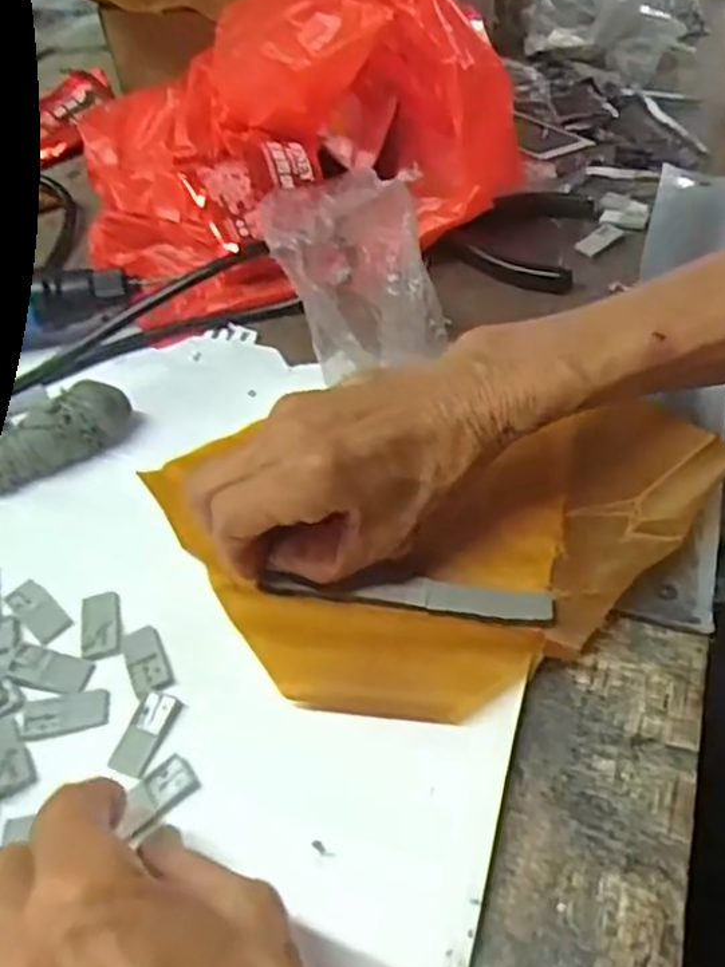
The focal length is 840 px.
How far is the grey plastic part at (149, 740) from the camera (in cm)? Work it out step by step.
Edge pixels: (167, 694), (121, 774)
True size: about 3.2 cm
Apparent size = sqrt((167 - 121)^2 + (774 - 694)^2) = 92 px
Depth = focal length * true size / apparent size = 840 * 3.2 / 92 = 29.2 cm
